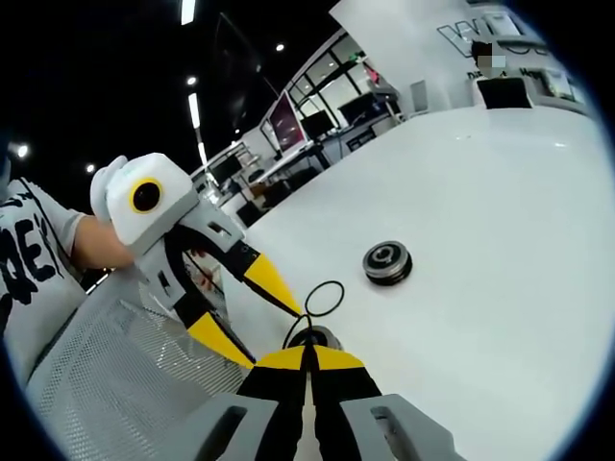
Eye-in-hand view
How far into the scene is the spot at 245,320, counting from the camera? Tell me briefly. Close to 23.4 cm.
Pick the nearer of the spot at 194,102 and the spot at 271,292. Tell me briefly. The spot at 271,292, it seems.
I'm trying to figure out if the spot at 325,127 or the spot at 223,248 is closer to the camera. Which? Tell me briefly. Looks like the spot at 223,248.
I'd like the distance from the camera to the spot at 474,281. Tell me briefly. 11.4 cm, roughly.
Give an estimate of the distance between the spot at 390,340 and the spot at 474,281. Answer in a sentence. That's roughly 7.8 cm.
How far away from the viewer does the spot at 390,340 sit? Answer in a sentence. The spot at 390,340 sits about 12.4 cm away.
Tell me how far it is between the spot at 194,102 and the spot at 223,248. Answer in a sentence. It comes to 308.7 cm.
